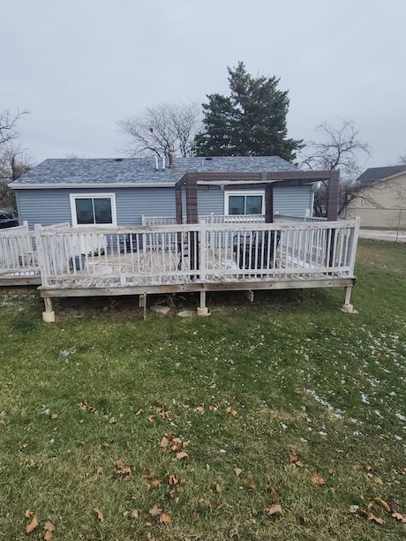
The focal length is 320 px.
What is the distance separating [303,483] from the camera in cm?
241

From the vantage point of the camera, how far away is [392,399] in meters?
3.49

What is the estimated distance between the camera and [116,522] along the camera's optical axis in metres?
2.01

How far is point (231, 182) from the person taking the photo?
6.66m

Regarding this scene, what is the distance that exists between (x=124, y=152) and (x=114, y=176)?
21759 millimetres

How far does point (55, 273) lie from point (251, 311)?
11.8 feet

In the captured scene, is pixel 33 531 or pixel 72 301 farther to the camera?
pixel 72 301

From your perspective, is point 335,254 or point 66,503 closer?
point 66,503

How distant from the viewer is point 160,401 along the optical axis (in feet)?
10.7

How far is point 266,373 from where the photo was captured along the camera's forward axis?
3.87 m

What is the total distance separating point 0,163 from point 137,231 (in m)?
25.9

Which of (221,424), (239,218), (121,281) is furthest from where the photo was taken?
(239,218)

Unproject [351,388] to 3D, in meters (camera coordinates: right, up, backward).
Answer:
(1.62, -1.30, -3.64)

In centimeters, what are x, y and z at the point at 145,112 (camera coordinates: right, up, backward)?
(-547, 1473, -2928)

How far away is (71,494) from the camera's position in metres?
2.18

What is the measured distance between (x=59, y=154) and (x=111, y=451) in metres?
49.0

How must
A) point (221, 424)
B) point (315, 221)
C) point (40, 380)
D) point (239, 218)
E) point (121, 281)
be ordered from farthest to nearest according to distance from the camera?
point (239, 218), point (315, 221), point (121, 281), point (40, 380), point (221, 424)

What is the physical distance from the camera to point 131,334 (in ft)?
15.8

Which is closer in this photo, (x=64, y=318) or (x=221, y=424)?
(x=221, y=424)

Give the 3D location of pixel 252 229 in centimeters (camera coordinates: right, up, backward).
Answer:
(81, 68, -542)

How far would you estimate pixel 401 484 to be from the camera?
2.45 meters

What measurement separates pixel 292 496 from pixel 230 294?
4.61 m

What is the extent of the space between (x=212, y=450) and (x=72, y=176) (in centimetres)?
1145
